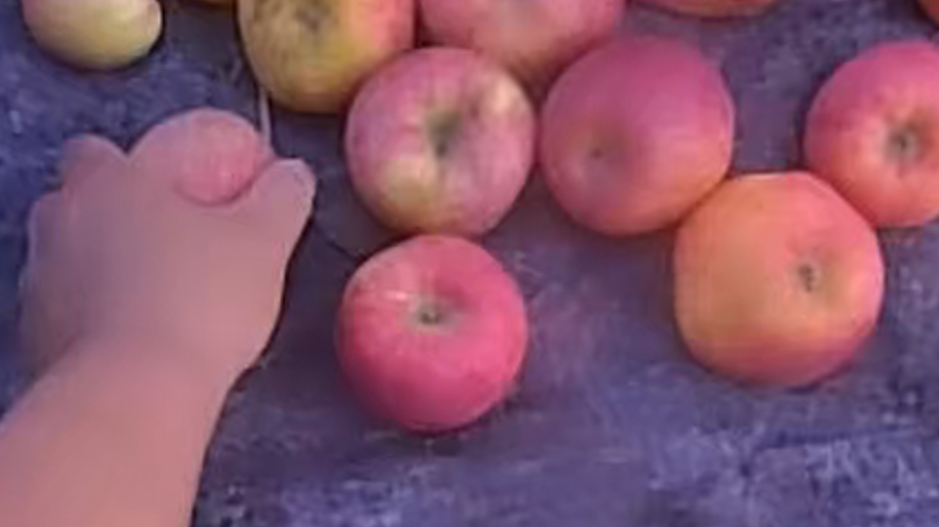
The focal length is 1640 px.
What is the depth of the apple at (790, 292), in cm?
62.0
